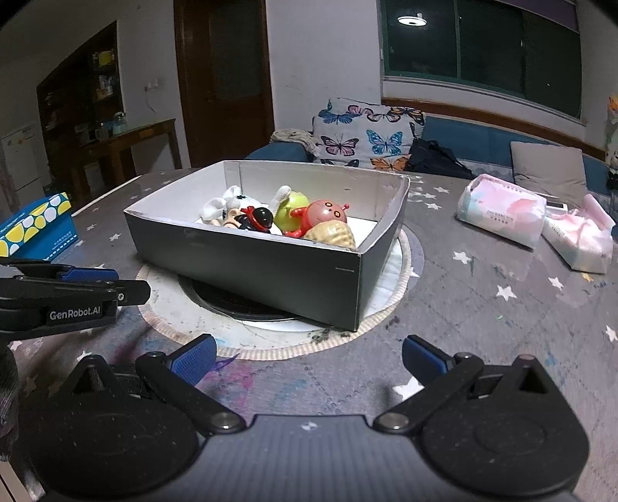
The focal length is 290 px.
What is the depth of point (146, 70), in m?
1.881
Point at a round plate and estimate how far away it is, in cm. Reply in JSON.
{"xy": [270, 336], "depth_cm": 21.9}
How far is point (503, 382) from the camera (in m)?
0.063
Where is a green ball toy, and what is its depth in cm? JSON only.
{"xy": [294, 209], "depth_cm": 29.7}
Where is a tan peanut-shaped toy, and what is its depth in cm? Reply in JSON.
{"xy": [332, 234], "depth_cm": 22.7}
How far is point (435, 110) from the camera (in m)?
1.762
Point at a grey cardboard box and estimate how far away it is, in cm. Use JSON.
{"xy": [270, 270], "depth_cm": 21.3}
